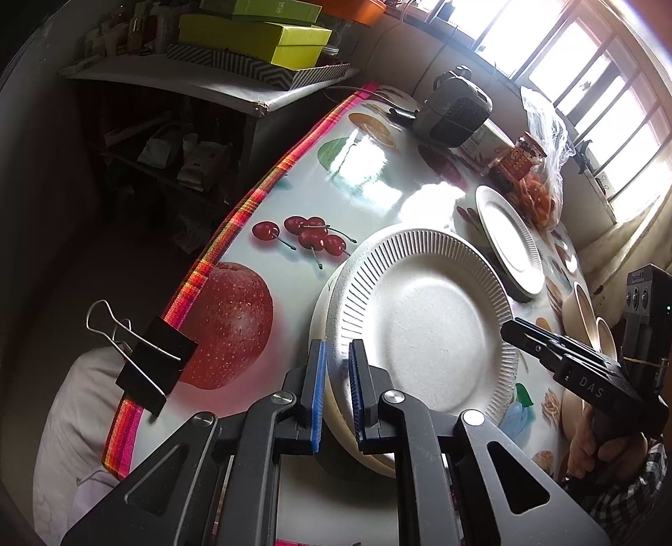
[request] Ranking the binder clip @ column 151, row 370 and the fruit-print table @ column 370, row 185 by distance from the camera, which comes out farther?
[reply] the fruit-print table
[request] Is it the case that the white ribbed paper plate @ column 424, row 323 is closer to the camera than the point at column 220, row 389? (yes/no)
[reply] no
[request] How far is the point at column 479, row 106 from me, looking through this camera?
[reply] around 0.288 m
